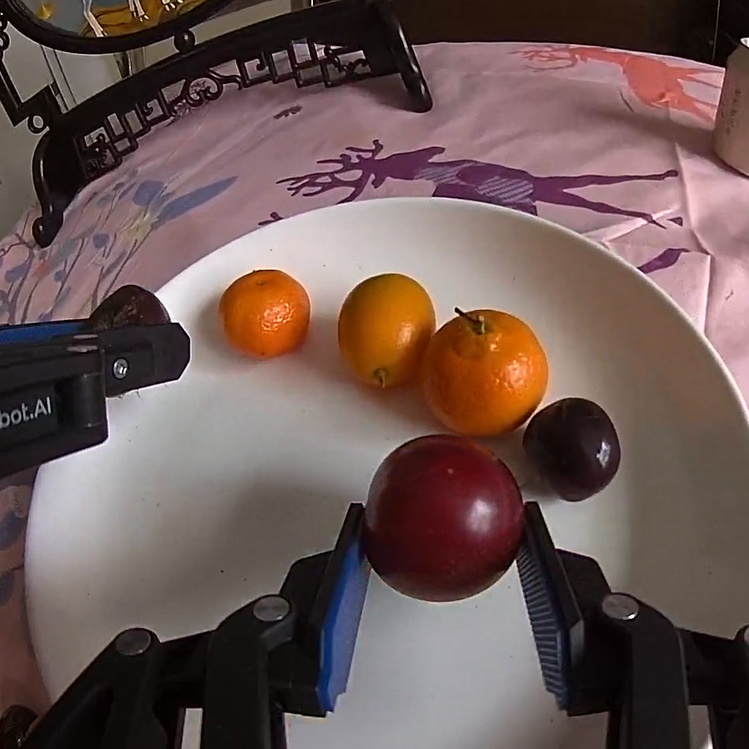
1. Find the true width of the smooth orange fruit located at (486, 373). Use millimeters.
38
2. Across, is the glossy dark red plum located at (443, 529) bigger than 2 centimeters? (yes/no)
Yes
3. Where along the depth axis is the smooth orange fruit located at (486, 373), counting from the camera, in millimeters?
140
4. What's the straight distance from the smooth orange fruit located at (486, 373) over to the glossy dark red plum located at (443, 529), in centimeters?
5.4
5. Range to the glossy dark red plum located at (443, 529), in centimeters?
10.1
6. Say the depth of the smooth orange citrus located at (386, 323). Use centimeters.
15.7
